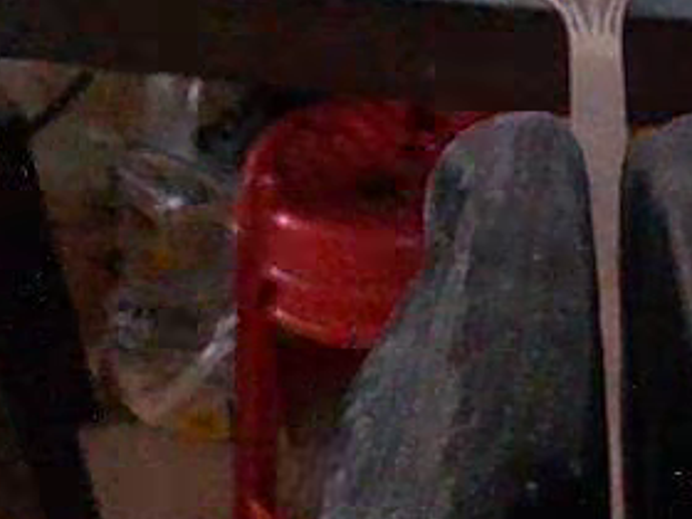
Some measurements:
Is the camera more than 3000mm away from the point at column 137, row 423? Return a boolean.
false
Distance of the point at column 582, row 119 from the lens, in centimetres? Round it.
11
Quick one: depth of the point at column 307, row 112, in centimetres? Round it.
94
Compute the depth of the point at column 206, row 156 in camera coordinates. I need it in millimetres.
1229
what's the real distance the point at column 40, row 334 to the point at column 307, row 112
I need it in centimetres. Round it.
30
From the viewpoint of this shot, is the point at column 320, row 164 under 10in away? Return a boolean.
false
